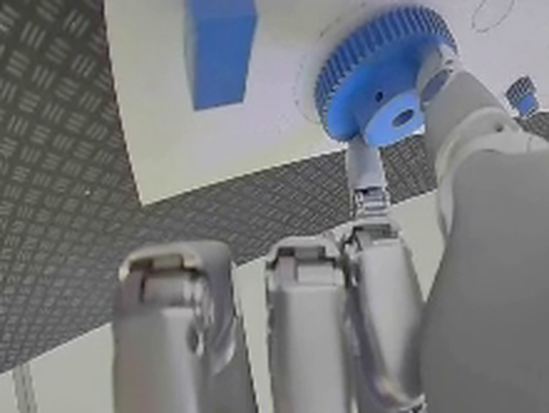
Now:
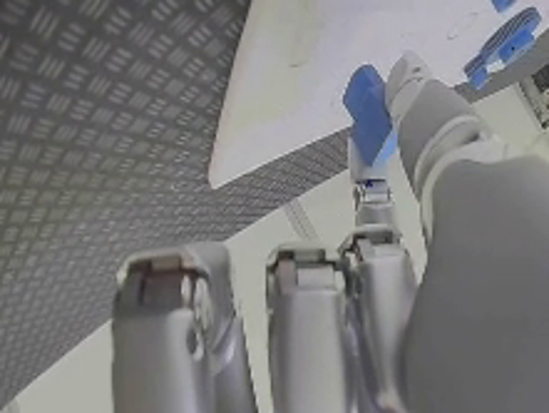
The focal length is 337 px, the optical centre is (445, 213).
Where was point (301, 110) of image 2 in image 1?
[255, 102]
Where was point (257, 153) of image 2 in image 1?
[202, 160]
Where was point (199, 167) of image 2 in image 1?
[116, 165]
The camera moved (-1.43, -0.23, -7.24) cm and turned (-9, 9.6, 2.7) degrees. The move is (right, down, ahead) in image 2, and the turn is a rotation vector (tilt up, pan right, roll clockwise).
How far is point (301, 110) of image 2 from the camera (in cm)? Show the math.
Match in image 1: (255, 102)
Lens distortion: too large to triangulate
Estimated depth ≈ 16.4 cm
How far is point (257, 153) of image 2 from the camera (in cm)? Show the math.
Match in image 1: (202, 160)
Lens distortion: too large to triangulate
Estimated depth ≈ 16.6 cm
